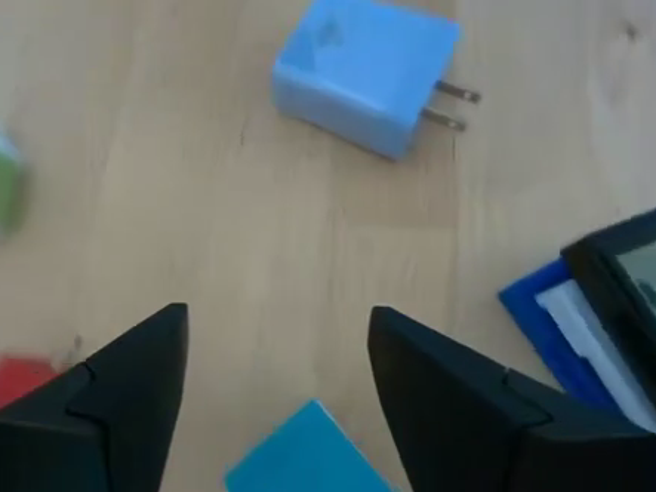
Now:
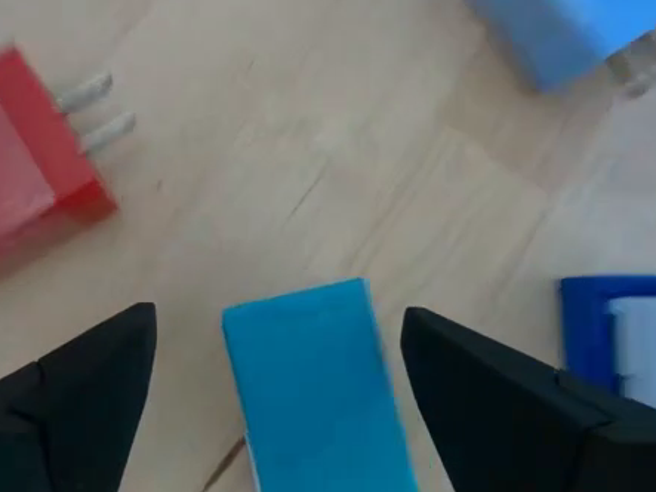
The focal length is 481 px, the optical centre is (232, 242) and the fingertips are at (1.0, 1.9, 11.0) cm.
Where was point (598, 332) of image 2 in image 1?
[545, 328]
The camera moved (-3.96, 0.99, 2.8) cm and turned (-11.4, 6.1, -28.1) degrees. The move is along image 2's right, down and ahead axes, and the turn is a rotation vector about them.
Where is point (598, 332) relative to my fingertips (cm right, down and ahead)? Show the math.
Match in image 1: (545, 328)
Lens distortion: small
Without the rotation = (545, 328) rotated by (11.4, -6.1, 28.1) degrees = (421, 345)
Parallax in x = 421 - 598 = -177 px
Pixels from centre = 421 - 232 = 189 px
Depth = (focal length * move right - pixels from centre * move ahead) / parallax = (481 * (-3.96) - 189 * 2.8) / (-177) = (-1904.76 - 529.2) / (-177) = -2433.96 / (-177) = 13.8 cm
Right of the camera ~ 10.7 cm
Down from the camera ~ 2.6 cm
Offset = (right, down, depth) - fingertips = (10.7, 2.6, 13.8) - (1.0, 1.9, 11.0) = (9.7, 0.7, 2.8) cm
Between the fingers? no
